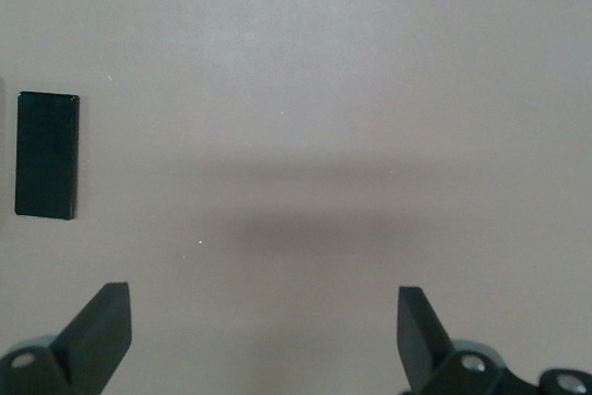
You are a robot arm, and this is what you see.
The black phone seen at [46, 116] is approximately 8 centimeters in width.
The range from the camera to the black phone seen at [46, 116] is 55 centimeters.
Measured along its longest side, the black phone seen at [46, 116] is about 16 centimeters.
